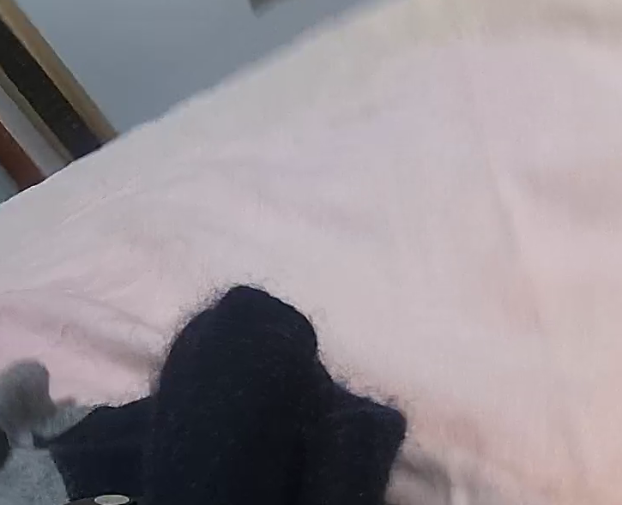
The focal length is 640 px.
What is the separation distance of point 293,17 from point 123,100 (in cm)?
44.3

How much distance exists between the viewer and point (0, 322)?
387 mm

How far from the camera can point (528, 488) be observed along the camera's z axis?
12.5cm

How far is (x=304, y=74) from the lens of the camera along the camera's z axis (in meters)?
0.465

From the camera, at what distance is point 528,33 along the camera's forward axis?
1.031 feet

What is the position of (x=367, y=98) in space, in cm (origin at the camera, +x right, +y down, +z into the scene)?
(3.3, -8.8, 35.9)

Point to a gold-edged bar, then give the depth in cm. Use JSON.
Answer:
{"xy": [15, 47], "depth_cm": 114.2}

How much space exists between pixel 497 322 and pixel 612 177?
0.226 ft

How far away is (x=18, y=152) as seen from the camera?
1.490 m

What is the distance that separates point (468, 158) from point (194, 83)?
1.240m

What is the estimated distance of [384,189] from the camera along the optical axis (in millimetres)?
264

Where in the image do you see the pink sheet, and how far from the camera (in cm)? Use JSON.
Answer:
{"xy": [582, 176], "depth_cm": 20.3}

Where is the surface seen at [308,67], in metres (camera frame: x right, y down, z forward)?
(0.000, -0.140, 0.473)

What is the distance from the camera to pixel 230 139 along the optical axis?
42.6 centimetres

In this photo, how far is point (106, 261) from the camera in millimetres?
360

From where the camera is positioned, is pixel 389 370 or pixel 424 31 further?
pixel 424 31

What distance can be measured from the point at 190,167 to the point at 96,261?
0.092 m

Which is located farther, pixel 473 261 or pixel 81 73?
pixel 81 73

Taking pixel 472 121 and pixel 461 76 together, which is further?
pixel 461 76
